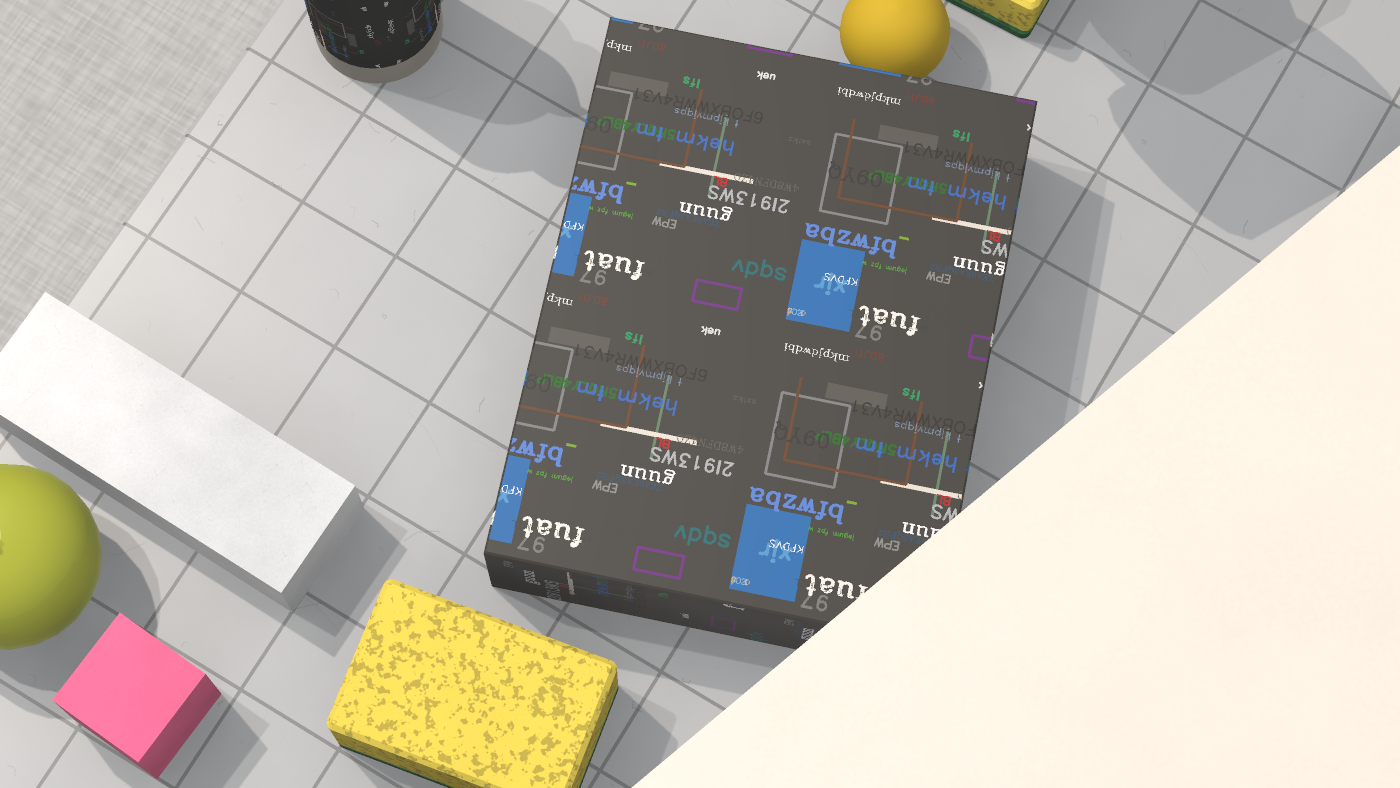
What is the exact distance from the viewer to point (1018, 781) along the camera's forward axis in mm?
414

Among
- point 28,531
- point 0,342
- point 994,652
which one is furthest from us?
point 0,342

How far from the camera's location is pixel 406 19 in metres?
1.060

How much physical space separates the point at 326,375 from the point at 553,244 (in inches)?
3.97

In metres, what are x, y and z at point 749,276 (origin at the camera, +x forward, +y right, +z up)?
(1.027, 0.018, 0.043)

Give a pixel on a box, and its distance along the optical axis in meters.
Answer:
(757, 335), 1.021 meters

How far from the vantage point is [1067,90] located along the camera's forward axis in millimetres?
1109

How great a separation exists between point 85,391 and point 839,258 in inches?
11.07

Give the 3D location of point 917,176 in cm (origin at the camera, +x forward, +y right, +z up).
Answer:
(103.9, 8.0, 8.0)

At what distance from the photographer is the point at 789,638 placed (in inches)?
40.40

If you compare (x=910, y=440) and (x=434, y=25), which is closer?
(x=910, y=440)

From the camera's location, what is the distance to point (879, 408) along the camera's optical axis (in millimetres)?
1013

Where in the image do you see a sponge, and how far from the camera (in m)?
(470, 697), 0.994 m

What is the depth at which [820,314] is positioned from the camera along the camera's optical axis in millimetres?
1023

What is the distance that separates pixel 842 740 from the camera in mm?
416

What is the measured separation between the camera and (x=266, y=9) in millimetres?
1846

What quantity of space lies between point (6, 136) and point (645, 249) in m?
0.904

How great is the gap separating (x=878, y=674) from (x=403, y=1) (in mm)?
668
